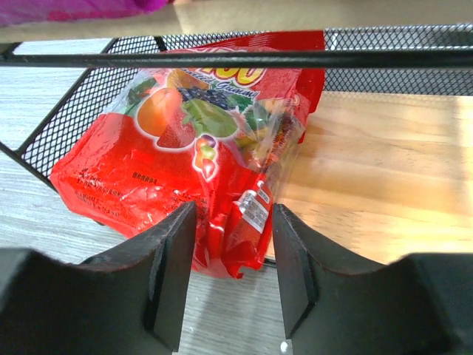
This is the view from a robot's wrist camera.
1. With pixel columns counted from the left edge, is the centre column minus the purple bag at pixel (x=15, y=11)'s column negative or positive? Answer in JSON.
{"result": "positive"}
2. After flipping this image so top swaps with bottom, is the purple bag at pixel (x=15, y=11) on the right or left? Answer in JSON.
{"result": "left"}
